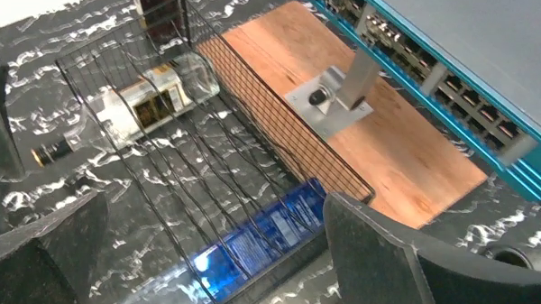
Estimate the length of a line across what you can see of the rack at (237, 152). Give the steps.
Real size ≈ 25.7 cm
Opposite edges: (131, 180), (272, 92)
Size in the image = √((272 − 131)² + (180 − 92)²) = 166 px
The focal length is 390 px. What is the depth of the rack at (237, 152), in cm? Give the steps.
Depth = focal length × real size ÷ size in the image = 390 × 25.7 ÷ 166 = 60.4 cm
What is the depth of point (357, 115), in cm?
59.7
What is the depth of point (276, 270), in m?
0.50
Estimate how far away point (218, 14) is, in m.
0.74
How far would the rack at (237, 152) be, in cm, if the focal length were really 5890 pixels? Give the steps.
Depth = focal length × real size ÷ size in the image = 5890 × 25.7 ÷ 166 = 911.9 cm
